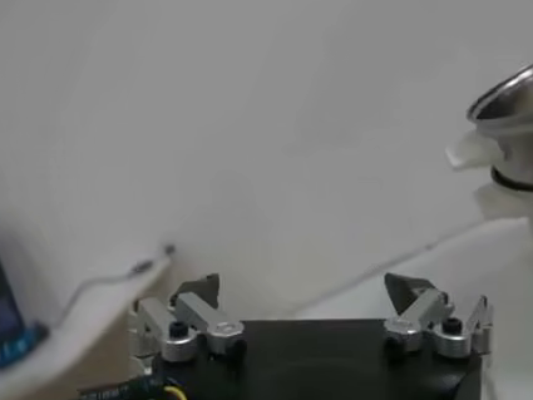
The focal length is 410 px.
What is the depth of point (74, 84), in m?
0.731
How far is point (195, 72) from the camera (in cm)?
70.0
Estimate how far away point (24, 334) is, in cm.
55.1
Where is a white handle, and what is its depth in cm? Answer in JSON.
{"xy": [473, 152], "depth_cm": 39.5}
